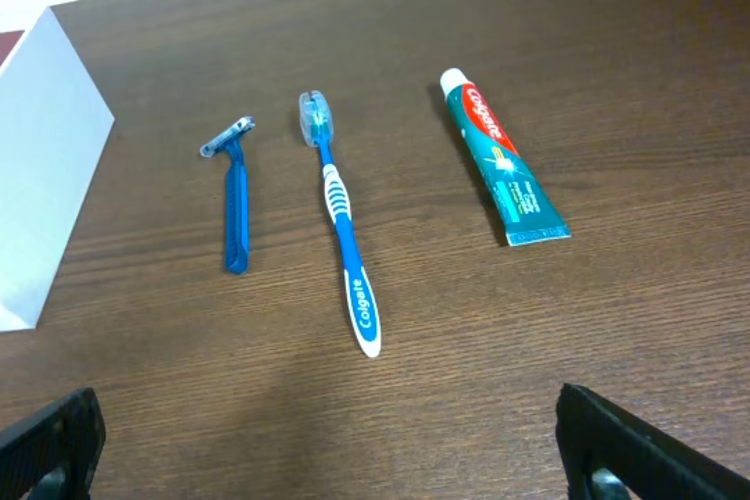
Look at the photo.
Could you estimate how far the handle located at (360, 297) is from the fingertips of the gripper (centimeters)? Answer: Roughly 13.8 centimeters.
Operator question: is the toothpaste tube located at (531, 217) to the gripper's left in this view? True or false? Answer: False.
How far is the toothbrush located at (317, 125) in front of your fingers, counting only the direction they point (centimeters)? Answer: Roughly 23.9 centimeters.
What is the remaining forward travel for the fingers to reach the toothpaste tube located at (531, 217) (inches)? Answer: Roughly 6.2 inches.
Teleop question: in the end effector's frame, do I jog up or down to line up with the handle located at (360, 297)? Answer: Down.
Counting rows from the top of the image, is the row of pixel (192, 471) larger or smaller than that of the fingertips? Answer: Larger.
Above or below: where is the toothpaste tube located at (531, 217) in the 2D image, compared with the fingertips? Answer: Above.
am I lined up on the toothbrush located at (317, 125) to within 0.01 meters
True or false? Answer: False.
